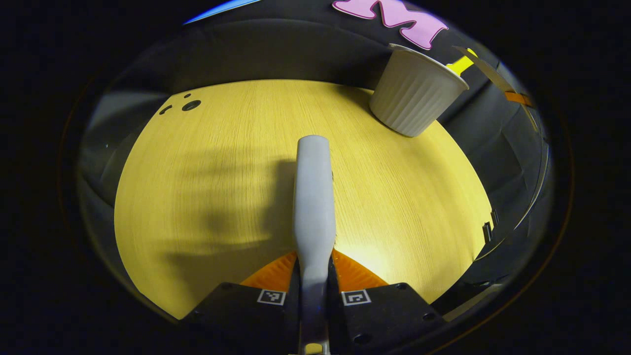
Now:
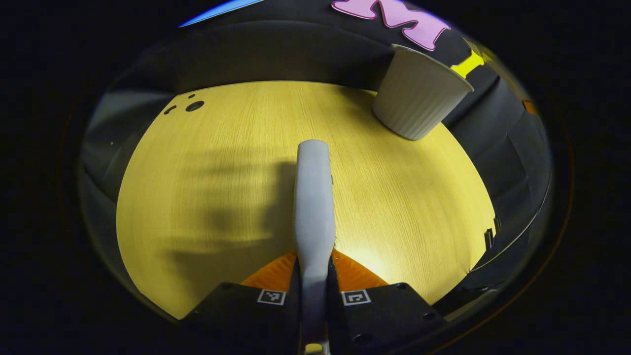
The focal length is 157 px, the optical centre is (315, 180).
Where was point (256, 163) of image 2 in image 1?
[257, 162]
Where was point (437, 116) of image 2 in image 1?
[433, 113]
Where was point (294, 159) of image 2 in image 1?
[293, 157]
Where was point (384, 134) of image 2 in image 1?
[382, 131]
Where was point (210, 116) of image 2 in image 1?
[208, 115]
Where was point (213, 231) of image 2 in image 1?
[213, 232]
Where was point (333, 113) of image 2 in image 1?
[332, 111]
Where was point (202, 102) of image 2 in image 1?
[198, 102]
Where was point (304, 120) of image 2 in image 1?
[304, 118]
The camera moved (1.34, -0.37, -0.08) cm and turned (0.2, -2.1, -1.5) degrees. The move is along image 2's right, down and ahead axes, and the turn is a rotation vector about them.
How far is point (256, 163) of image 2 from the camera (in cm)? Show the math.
Match in image 1: (257, 162)
Lens distortion: small
Corrected for the turn = (257, 162) rotated by (-0.2, 2.1, 1.5) degrees = (264, 161)
Shift in x = 264 - 256 = 8 px, too small to triangulate
Estimated depth: about 22.4 cm
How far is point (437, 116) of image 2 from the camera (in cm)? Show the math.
Match in image 1: (433, 113)
Lens distortion: too large to triangulate
Estimated depth: about 24.3 cm
